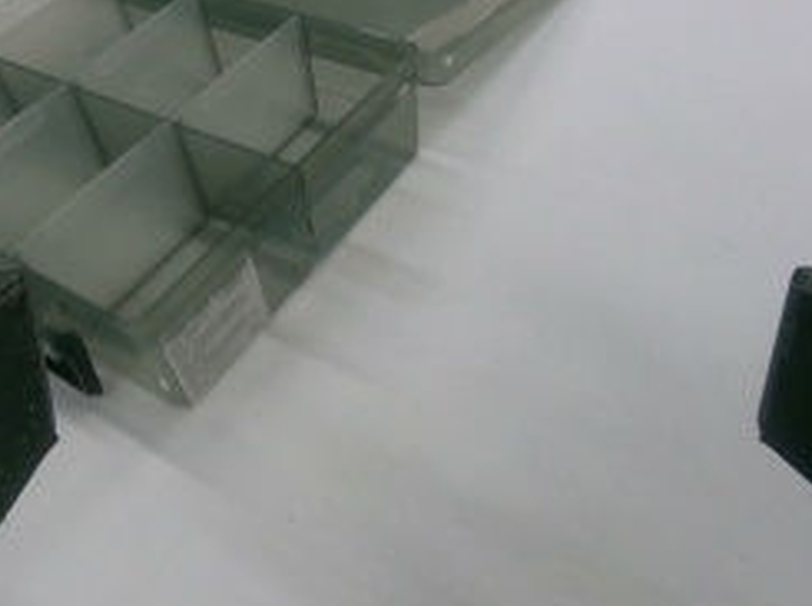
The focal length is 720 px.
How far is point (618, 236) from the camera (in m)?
0.222
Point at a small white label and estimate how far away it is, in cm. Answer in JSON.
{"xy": [223, 326], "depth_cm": 19.4}
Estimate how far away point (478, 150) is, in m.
0.255
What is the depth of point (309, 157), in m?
0.197
